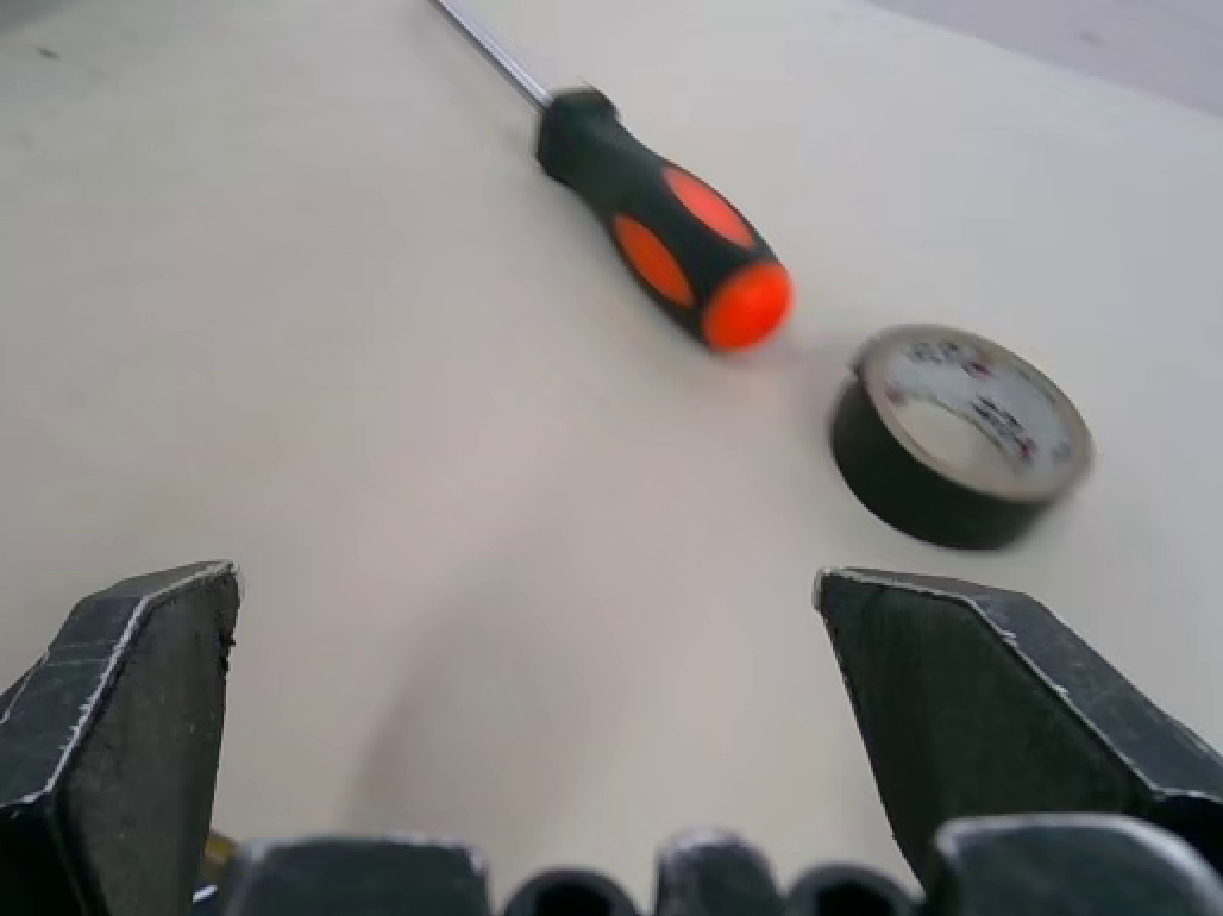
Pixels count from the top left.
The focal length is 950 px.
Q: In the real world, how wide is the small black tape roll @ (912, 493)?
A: 1.9 inches.
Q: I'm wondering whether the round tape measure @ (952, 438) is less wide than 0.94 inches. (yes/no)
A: No.
